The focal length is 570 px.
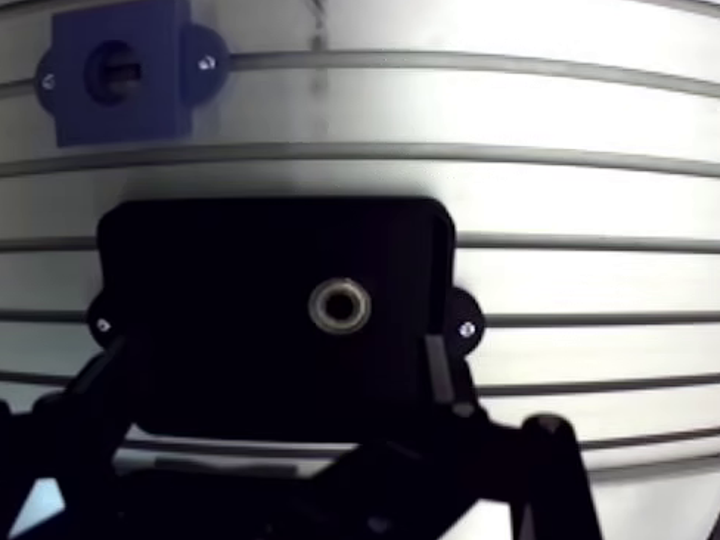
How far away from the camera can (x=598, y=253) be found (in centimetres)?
31.6

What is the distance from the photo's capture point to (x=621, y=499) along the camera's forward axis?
0.370 metres

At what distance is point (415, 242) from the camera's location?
0.307m

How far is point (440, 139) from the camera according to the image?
29.5 cm

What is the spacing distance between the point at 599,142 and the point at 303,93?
166 mm

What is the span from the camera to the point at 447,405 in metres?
0.127

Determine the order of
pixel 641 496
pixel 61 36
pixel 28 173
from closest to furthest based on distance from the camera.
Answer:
pixel 61 36 < pixel 28 173 < pixel 641 496

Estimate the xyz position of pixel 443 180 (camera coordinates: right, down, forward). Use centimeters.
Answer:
(4.5, -4.9, 30.3)

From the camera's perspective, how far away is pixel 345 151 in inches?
11.91

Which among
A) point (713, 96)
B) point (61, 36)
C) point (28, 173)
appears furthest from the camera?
point (28, 173)

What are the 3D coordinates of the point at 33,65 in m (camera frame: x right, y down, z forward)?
(-0.195, -0.122, 0.280)

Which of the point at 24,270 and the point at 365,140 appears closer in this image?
the point at 365,140

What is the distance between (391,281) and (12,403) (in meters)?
0.301

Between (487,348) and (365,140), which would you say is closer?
(365,140)

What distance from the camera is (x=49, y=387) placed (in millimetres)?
355

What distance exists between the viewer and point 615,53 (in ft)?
0.901

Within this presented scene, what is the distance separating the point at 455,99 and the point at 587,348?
17.7 centimetres

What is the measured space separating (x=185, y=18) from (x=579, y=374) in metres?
0.316

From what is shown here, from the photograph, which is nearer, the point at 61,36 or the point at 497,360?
the point at 61,36

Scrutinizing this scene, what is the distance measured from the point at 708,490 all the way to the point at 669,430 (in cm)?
8.1

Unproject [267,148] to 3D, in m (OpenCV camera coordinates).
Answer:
(-0.051, -0.067, 0.303)

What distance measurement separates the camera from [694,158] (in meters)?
0.293

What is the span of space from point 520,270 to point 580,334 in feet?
0.202
